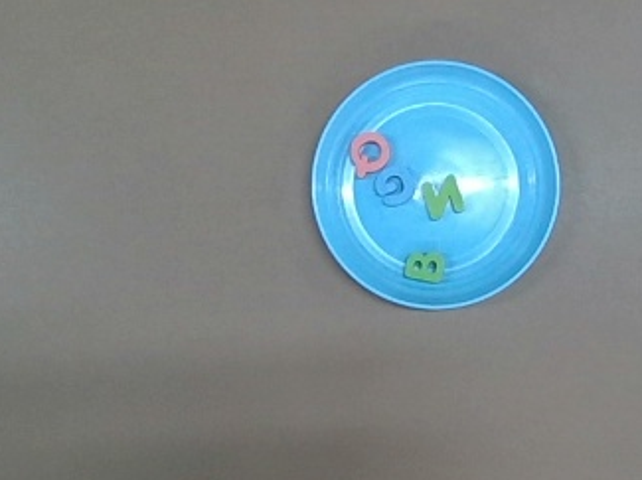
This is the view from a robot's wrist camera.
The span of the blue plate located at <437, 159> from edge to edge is 7.7 inches.
